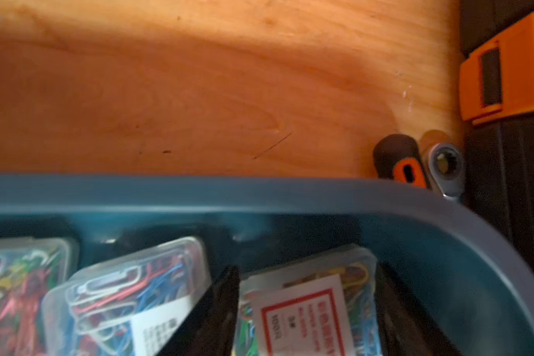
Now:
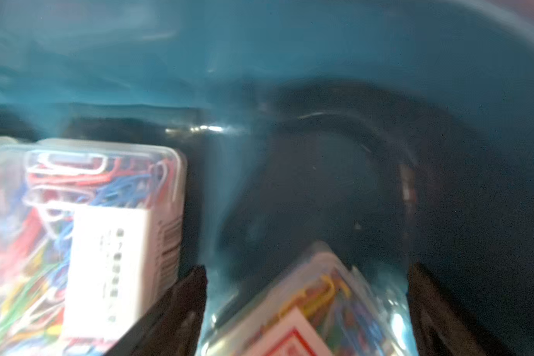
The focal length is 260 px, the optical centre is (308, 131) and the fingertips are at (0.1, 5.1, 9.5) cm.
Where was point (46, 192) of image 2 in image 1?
[93, 317]
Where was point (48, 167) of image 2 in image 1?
[89, 295]
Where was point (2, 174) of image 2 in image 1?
[52, 315]
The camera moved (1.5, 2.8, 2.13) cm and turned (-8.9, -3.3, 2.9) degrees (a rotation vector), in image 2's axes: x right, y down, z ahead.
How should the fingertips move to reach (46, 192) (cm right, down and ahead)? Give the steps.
Same point in image 1: (93, 317)
Lens distortion: small
Without the rotation = (93, 317) rotated by (8.9, 3.3, -2.9) degrees = (142, 264)
Disparity in x = 142 - 46 = 96 px
Pixels from centre = 142 - 308 = -166 px
Depth = (focal length * move right - pixels from centre * move ahead) / disparity = (260 * 1.5 - (-166) * 2.13) / 96 = (390 - (-353.58)) / 96 = 743.58 / 96 = 7.7 cm
Right of the camera = (x - centre x) * depth / focal length = (46 - 308) * 7.7 / 260 = -7.8 cm
Down from the camera = (y - centre y) * depth / focal length = (192 - 131) * 7.7 / 260 = 1.8 cm
From the fingertips = (right, down, depth) - fingertips = (-7.8, 1.8, 7.7) - (0.1, 5.1, 9.5) = (-7.9, -3.3, -1.8) cm
Would the fingertips close on that exact spot? no
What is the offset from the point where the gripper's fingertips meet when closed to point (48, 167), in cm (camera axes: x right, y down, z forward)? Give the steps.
Same point in image 1: (89, 295)
Lens distortion: small
Without the rotation = (89, 295) rotated by (8.9, 3.3, -2.9) degrees = (136, 247)
Disparity in x = 136 - 48 = 88 px
Pixels from centre = 136 - 308 = -172 px
Depth = (focal length * move right - pixels from centre * move ahead) / disparity = (260 * 1.5 - (-172) * 2.13) / 88 = (390 - (-366.36)) / 88 = 756.36 / 88 = 8.6 cm
Right of the camera = (x - centre x) * depth / focal length = (48 - 308) * 8.6 / 260 = -8.6 cm
Down from the camera = (y - centre y) * depth / focal length = (167 - 131) * 8.6 / 260 = 1.2 cm
From the fingertips = (right, down, depth) - fingertips = (-8.6, 1.2, 8.6) - (0.1, 5.1, 9.5) = (-8.7, -3.9, -0.9) cm
Would the fingertips close on that exact spot? no
